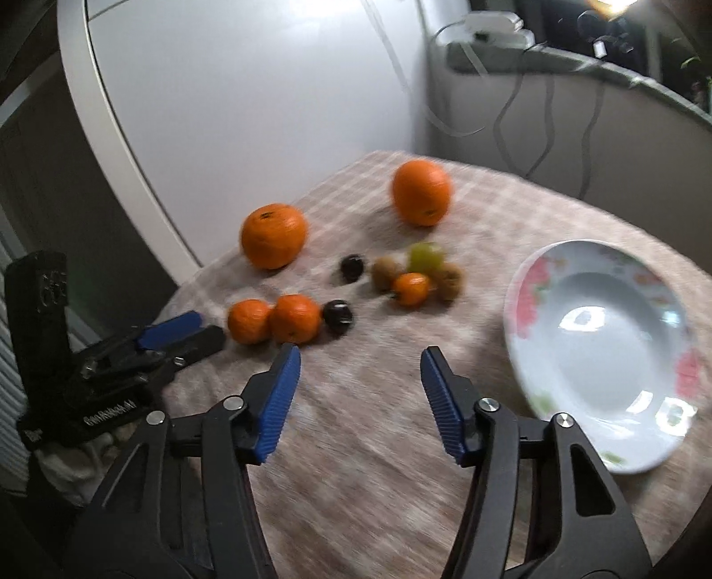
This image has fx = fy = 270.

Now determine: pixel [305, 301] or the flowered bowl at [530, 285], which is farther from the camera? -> Pixel [305, 301].
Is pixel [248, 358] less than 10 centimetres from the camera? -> Nope.
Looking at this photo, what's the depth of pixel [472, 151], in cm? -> Approximately 56.2 centimetres.
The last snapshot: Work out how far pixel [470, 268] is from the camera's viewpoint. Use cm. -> Approximately 21.9 centimetres.
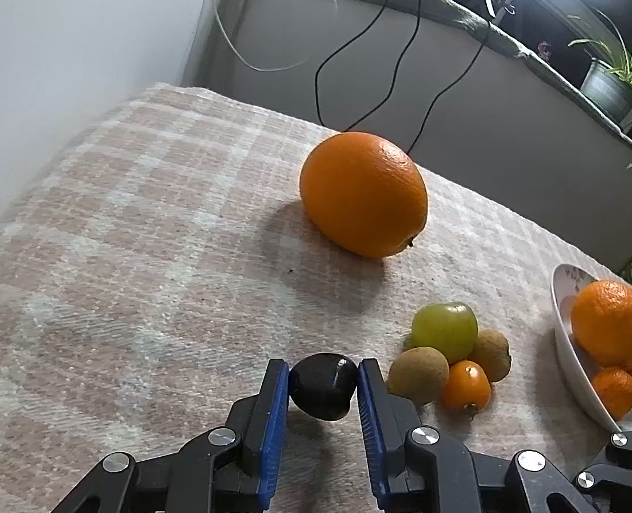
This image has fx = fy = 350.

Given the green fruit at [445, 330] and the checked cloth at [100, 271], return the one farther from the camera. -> The green fruit.
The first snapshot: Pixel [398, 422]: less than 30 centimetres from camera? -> Yep.
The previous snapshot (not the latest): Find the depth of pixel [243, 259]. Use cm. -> Approximately 29.9 centimetres.
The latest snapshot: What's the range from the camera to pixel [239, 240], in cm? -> Approximately 17.6 centimetres.
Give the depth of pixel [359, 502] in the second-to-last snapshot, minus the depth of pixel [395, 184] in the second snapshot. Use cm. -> -5.7 centimetres.
